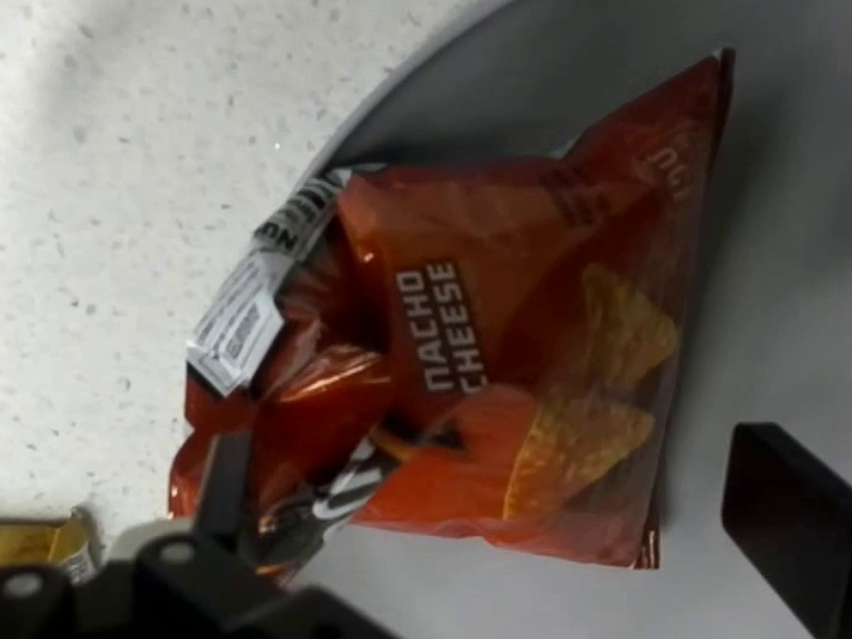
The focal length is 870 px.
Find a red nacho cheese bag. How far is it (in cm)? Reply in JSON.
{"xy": [434, 345], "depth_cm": 15.8}
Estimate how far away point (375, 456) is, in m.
0.161
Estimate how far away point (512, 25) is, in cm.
19.1
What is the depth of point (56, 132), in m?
0.216
